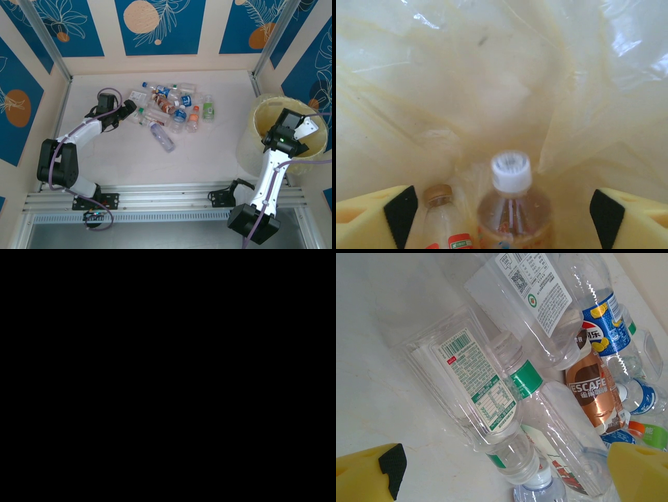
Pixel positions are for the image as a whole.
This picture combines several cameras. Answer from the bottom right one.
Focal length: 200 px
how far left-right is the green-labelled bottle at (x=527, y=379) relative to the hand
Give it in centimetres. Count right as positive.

+2.0

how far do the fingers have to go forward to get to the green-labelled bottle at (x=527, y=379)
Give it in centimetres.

9.7

